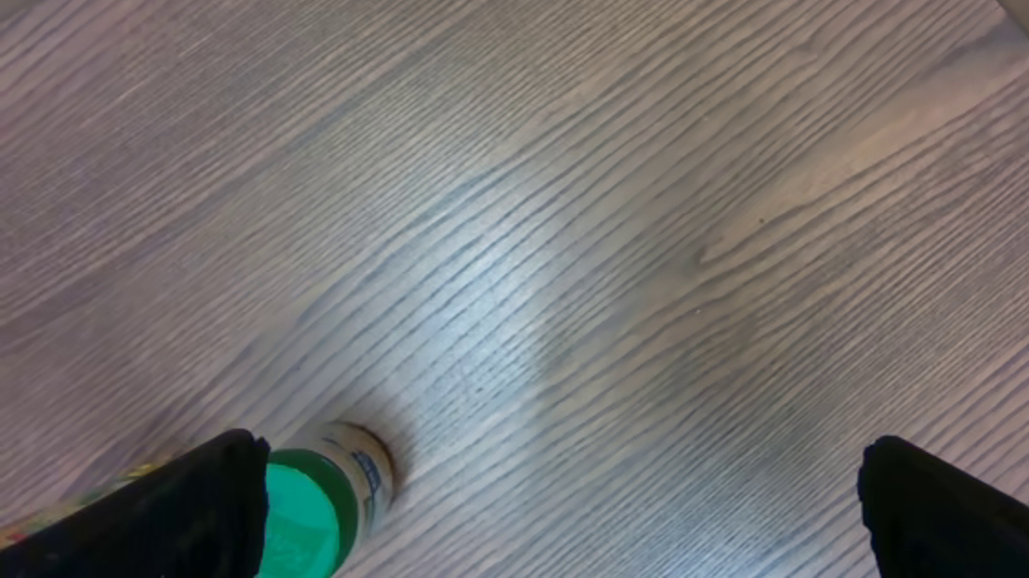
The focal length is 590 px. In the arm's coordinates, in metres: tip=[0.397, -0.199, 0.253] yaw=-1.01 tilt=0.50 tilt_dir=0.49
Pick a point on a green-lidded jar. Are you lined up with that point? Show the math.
Green-lidded jar: pixel (331, 471)
Spot straight below the gripper: (563, 337)
Gap right in the picture ≈ -0.109 m
Gap up in the picture ≈ -0.058 m
Picture right, in the arm's axes = (cos(yaw), sin(yaw)) = (cos(-1.01), sin(-1.01)) = (0.532, -0.847)
Picture up, in the arm's axes = (-sin(yaw), cos(yaw)) = (0.847, 0.532)
Move = gap right × picture right + gap up × picture up = -0.109 × (0.532, -0.847) + (-0.058) × (0.847, 0.532) = (-0.107, 0.061) m
New position = tip + move = (0.397, -0.199) + (-0.107, 0.061) = (0.290, -0.138) m
Length of the move = √((-0.107)² + 0.061²) = 0.123 m
Lined up (within 0.02 m)? 0.123 ≥ 0.02, so no
